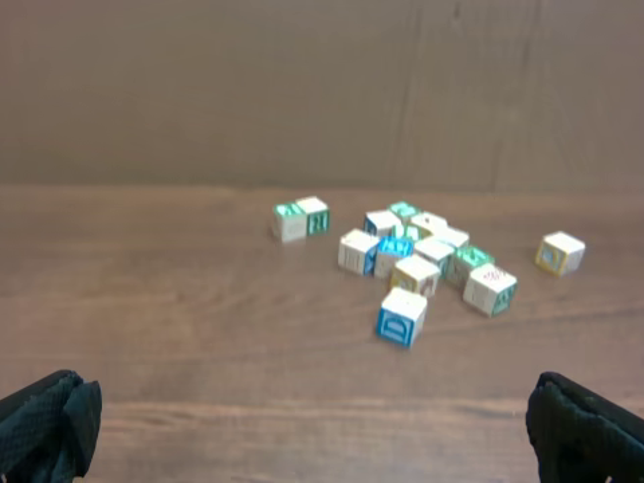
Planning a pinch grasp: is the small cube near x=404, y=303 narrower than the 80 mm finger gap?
Yes

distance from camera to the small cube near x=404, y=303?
349 mm

